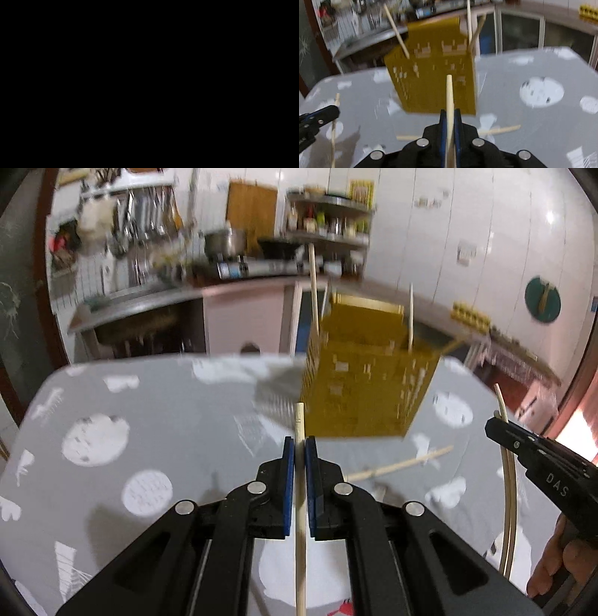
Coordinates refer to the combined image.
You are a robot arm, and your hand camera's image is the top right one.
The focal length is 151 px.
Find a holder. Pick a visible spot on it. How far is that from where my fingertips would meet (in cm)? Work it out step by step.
Where the fingertips would meet: pixel (450, 115), depth ≈ 12.9 cm
Holder: pixel (434, 80), depth ≈ 25.0 cm
Ahead = object depth - fingertip depth = 25.0 - 12.9 = 12.1 cm
Right of the fingertips ≈ -2.6 cm
Down from the fingertips ≈ -2.7 cm
Total distance = sqrt(ahead^2 + right^2 + down^2) = sqrt(12.1^2 + (-2.6)^2 + (-2.7)^2) = 12.7 cm
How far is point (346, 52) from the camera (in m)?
0.874
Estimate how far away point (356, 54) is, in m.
0.998
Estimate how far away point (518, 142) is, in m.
0.208
